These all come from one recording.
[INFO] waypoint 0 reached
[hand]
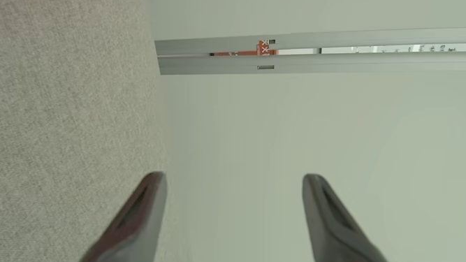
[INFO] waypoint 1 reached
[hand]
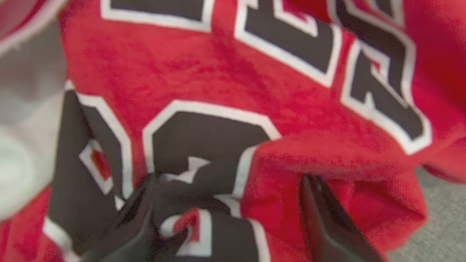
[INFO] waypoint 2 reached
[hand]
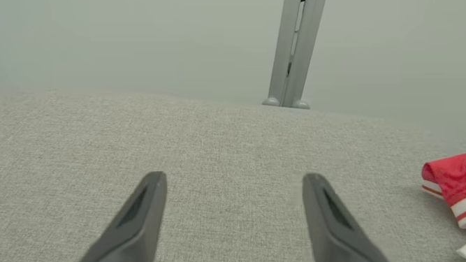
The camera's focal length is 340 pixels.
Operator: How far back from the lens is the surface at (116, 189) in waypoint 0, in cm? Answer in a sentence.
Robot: The camera is 26.5 centimeters from the surface at (116, 189) in waypoint 0.
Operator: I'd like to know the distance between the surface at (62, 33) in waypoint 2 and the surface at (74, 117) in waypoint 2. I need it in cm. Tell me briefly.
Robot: Close to 42.8 centimeters.
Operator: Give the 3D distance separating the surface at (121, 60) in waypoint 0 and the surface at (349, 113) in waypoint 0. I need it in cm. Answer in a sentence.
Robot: They're about 58.9 centimeters apart.
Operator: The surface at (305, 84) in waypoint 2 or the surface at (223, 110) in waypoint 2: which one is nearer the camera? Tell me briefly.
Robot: The surface at (223, 110) in waypoint 2, it seems.
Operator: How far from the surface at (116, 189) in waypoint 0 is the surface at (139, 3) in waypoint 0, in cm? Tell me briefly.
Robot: Just about 18.9 centimeters.
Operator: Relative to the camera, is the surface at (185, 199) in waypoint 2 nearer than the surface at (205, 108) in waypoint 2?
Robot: Yes
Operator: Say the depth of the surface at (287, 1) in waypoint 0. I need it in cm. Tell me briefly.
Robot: 67.3 centimeters.
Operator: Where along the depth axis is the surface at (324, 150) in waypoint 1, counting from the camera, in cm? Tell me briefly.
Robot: 8.4 centimeters from the camera.
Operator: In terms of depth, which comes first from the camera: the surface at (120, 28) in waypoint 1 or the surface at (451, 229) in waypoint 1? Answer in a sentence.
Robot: The surface at (120, 28) in waypoint 1 is nearer the lens.
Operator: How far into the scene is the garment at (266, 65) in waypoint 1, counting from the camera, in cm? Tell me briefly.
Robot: About 8.5 centimeters from the camera.
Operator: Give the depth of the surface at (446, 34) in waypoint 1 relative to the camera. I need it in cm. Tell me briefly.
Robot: 8.8 centimeters.
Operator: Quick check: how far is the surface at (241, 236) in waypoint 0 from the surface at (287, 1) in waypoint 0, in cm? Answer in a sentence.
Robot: I get 62.0 centimeters.
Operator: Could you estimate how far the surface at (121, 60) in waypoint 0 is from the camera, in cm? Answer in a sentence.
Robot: That's 28.6 centimeters.
